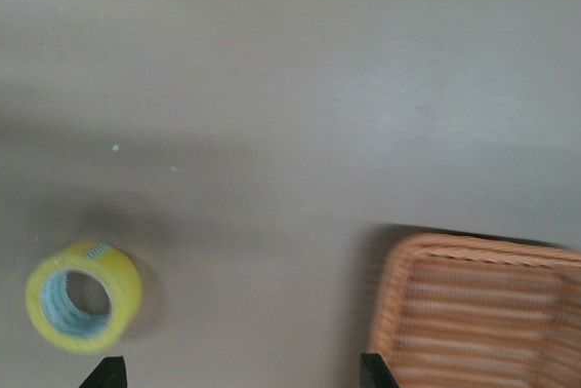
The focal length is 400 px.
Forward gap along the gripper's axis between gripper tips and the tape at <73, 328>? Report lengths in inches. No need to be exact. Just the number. 9
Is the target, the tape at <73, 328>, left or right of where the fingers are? left
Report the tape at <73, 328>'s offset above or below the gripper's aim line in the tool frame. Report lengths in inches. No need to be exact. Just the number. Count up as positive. -3
